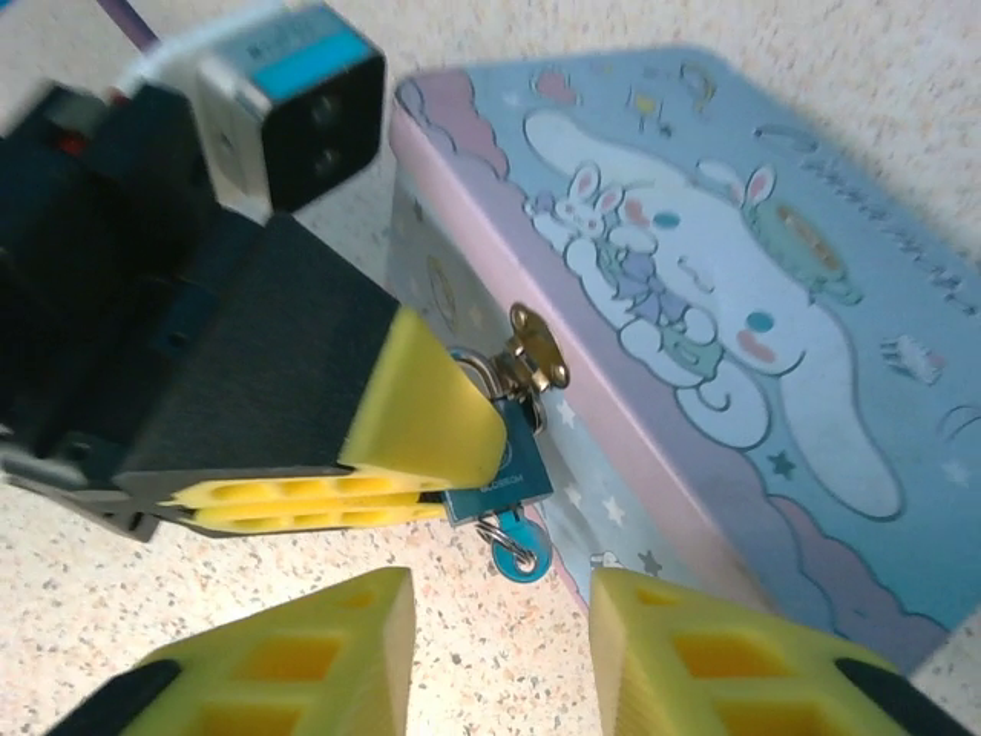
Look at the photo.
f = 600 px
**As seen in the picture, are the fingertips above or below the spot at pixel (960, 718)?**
above

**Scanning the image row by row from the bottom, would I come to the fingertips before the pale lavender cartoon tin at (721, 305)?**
yes

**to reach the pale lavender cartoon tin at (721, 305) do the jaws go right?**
yes

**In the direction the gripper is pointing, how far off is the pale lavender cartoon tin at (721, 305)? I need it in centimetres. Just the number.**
6.9

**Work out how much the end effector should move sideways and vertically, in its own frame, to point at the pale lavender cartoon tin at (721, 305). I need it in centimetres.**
right 5.3 and up 2.3

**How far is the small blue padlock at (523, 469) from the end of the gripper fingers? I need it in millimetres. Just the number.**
48

